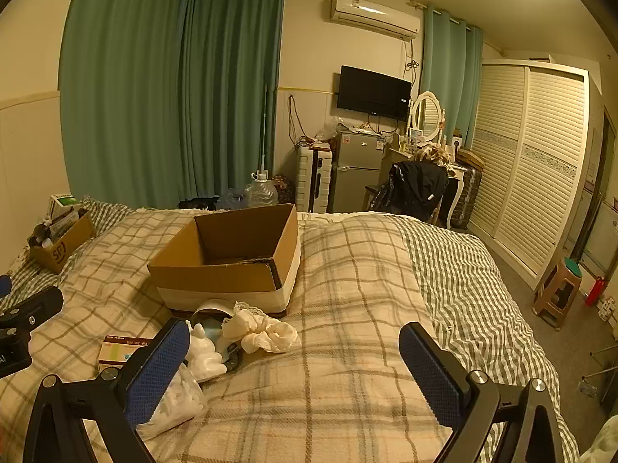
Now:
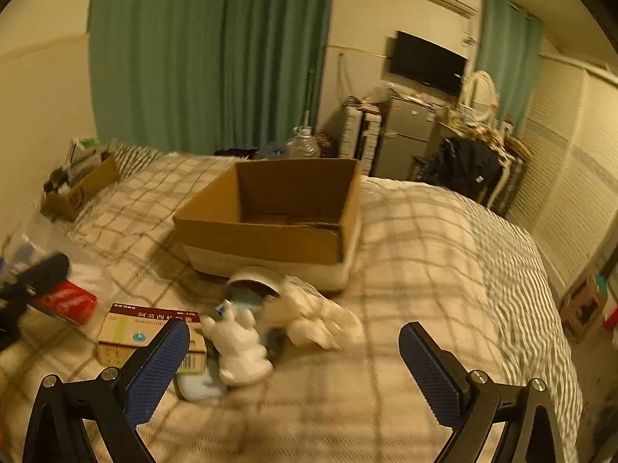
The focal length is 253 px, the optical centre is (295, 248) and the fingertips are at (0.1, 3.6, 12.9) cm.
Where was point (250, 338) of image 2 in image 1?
[212, 350]
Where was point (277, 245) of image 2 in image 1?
[229, 280]
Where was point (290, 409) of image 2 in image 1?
[243, 395]
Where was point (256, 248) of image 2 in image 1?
[214, 284]
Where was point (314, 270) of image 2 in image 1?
[259, 296]
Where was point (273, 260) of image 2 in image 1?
[228, 292]
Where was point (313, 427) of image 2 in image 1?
[260, 405]
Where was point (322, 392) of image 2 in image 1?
[267, 382]
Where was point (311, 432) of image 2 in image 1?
[258, 408]
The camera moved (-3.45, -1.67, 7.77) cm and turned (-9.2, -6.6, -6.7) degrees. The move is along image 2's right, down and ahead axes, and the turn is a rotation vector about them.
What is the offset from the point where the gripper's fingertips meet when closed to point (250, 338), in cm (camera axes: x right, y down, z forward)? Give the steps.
In image 1: (212, 350)
Lens distortion: too large to triangulate
Depth by eye ≈ 22.1 cm
Right of the camera ≈ -4.1 cm
Down from the camera ≈ 8.3 cm
Offset = (right, down, depth) - fingertips = (-4.1, 8.3, 22.1) - (0.1, 3.6, 12.9) = (-4.2, 4.7, 9.2) cm
Would the fingertips close on that exact spot? no
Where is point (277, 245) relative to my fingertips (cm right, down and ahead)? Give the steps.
In image 1: (229, 280)
Lens distortion: too large to triangulate
Depth by eye ≈ 26.4 cm
Right of the camera = (x - centre x) × depth / focal length = (277 - 295) × 26.4 / 253 = -1.9 cm
Down from the camera = (y - centre y) × depth / focal length = (245 - 248) × 26.4 / 253 = -0.3 cm
Offset = (right, down, depth) - fingertips = (-1.9, -0.3, 26.4) - (0.1, 3.6, 12.9) = (-2.0, -3.9, 13.5) cm
Would the fingertips close on that exact spot? no
